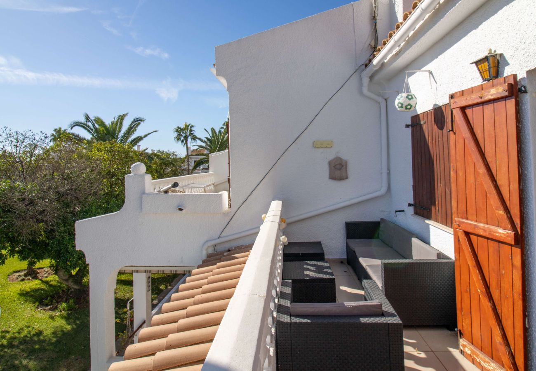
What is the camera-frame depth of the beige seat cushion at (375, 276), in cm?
412.1
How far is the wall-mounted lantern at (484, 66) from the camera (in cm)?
278.5
